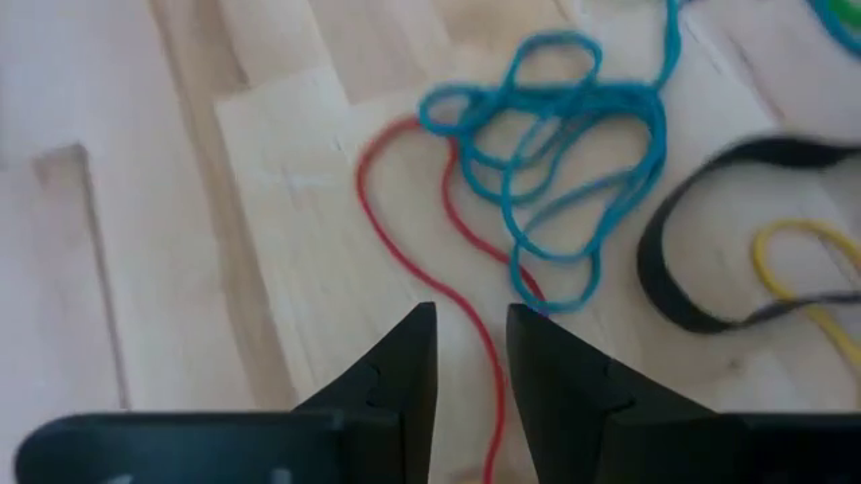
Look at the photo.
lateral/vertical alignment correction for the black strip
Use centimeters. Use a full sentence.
Pointing the fingers straight at the black strip calls for a shift of 10.4 centimeters to the right and 3.6 centimeters up.
